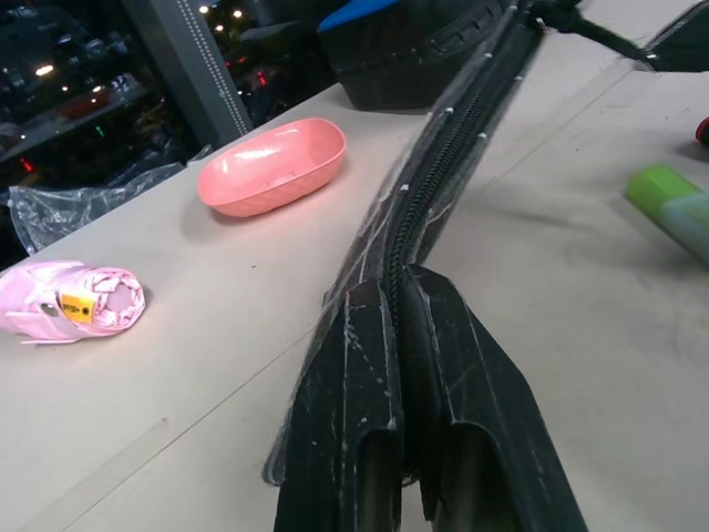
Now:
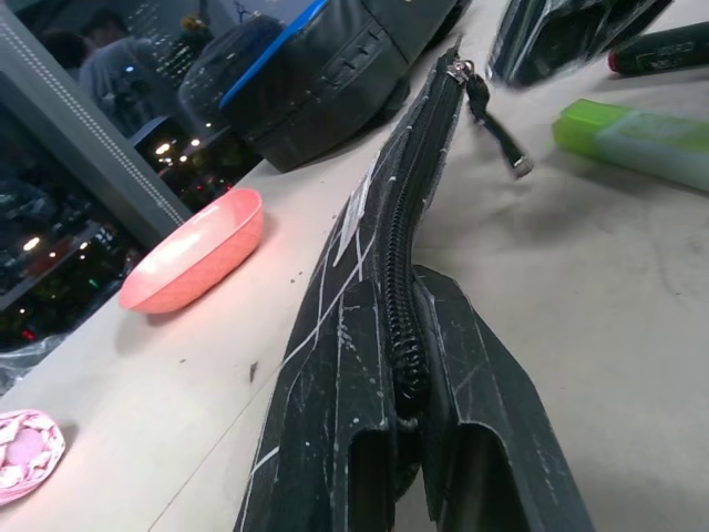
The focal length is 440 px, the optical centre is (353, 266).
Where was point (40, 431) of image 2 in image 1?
[130, 289]
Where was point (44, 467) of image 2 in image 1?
[130, 318]
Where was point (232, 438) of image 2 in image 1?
[305, 345]
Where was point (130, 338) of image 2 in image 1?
[195, 226]
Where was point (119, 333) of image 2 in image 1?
[182, 217]
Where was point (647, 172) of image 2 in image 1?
[691, 249]
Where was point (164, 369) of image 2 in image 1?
[235, 268]
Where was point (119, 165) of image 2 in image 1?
[194, 46]
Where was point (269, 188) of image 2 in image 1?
[343, 122]
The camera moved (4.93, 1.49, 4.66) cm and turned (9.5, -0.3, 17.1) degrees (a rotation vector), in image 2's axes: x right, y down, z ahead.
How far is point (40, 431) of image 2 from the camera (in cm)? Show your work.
Match in image 1: (130, 289)
Lens distortion: small
With the camera's turn undone = (130, 289) rotated by (-9.5, 0.3, -17.1) degrees = (153, 429)
Disparity in x = 153 − 40 = 113 px
Pixels from centre = 153 − 353 = -200 px
Depth = (focal length × move right − pixels from centre × move ahead) ÷ disparity = (440 × 4.93 − (-200) × 4.66) ÷ 113 = (2169.2 − (-932)) ÷ 113 = 3101.2 ÷ 113 = 27.4 cm
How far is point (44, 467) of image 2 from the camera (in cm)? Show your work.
Match in image 1: (130, 318)
Lens distortion: small
With the camera's turn undone = (130, 318) rotated by (-9.5, 0.3, -17.1) degrees = (160, 460)
Disparity in x = 160 − 44 = 116 px
Pixels from centre = 160 − 353 = -193 px
Depth = (focal length × move right − pixels from centre × move ahead) ÷ disparity = (440 × 4.93 − (-193) × 4.66) ÷ 116 = (2169.2 − (-899.38)) ÷ 116 = 3068.58 ÷ 116 = 26.5 cm
